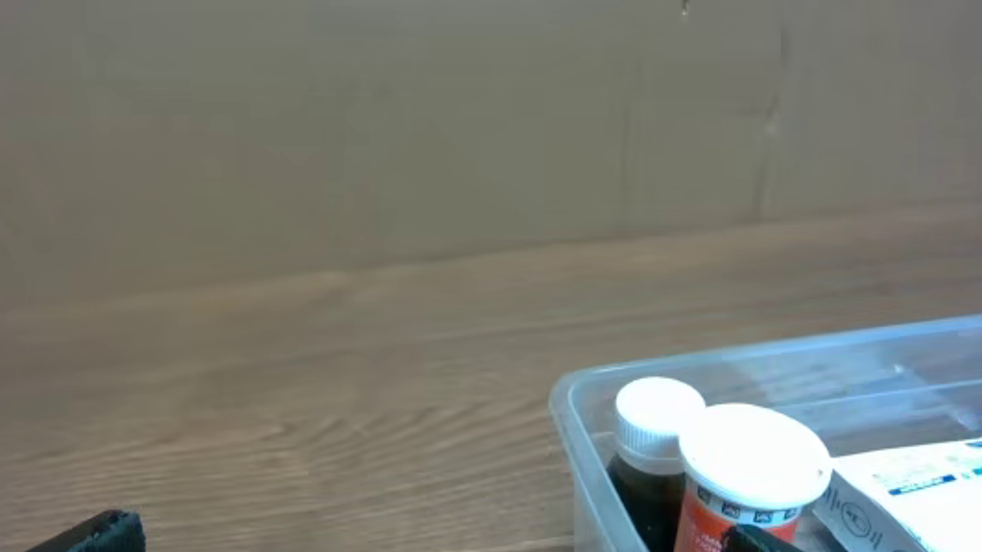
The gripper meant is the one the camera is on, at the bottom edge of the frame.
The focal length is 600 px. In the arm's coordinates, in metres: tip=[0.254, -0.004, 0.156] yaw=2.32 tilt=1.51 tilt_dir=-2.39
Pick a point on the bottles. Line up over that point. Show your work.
Bottles: at (742, 484)
Going straight down, the gripper lands: below the image
Gap right in the image ≈ 0.073 m
Gap up in the image ≈ 0.039 m
Image right, in the arm's axes = (cos(yaw), sin(yaw)) = (cos(2.32), sin(2.32)) = (-0.681, 0.732)
Image up, in the arm's axes = (-sin(yaw), cos(yaw)) = (-0.732, -0.681)
Move = gap right × image right + gap up × image up = 0.073 × (-0.681, 0.732) + 0.039 × (-0.732, -0.681) = (-0.078, 0.027) m
Target = tip + move = (0.254, -0.004) + (-0.078, 0.027) = (0.176, 0.023) m
Length of the move = √((-0.078)² + 0.027²) = 0.083 m
Lined up to begin with (within 0.02 m)? 0.083 ≥ 0.02, so no
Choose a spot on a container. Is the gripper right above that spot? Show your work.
Container: at (586, 416)
Going straight down, the gripper lands: below the image
Gap right in the image ≈ 0.058 m
Gap up in the image ≈ 0.127 m
Image right, in the arm's axes = (cos(yaw), sin(yaw)) = (cos(2.32), sin(2.32)) = (-0.681, 0.732)
Image up, in the arm's axes = (-sin(yaw), cos(yaw)) = (-0.732, -0.681)
Move = gap right × image right + gap up × image up = 0.058 × (-0.681, 0.732) + 0.127 × (-0.732, -0.681) = (-0.132, -0.044) m
Target = tip + move = (0.254, -0.004) + (-0.132, -0.044) = (0.122, -0.048) m
Length of the move = √((-0.132)² + (-0.044)²) = 0.139 m
Lined up (within 0.02 m)? 0.139 ≥ 0.02, so no
